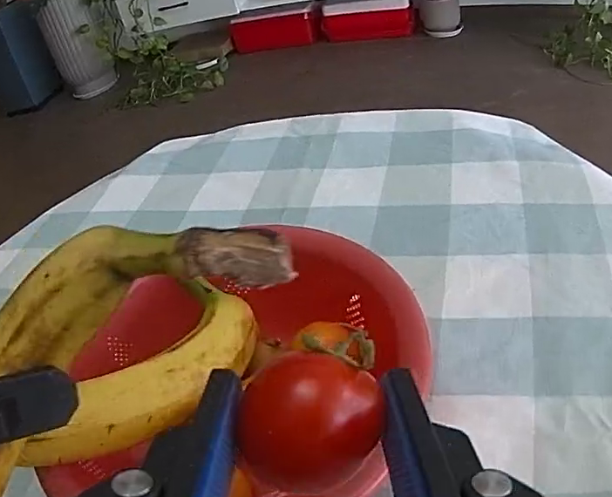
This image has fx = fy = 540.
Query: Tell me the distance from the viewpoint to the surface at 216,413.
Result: 0.3 ft
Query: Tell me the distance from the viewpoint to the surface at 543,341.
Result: 0.9 ft
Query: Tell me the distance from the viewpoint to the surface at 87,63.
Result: 6.9 ft
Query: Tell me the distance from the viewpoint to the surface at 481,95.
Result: 4.8 ft
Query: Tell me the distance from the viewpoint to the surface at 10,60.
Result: 6.9 ft
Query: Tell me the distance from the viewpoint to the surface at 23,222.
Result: 5.1 ft
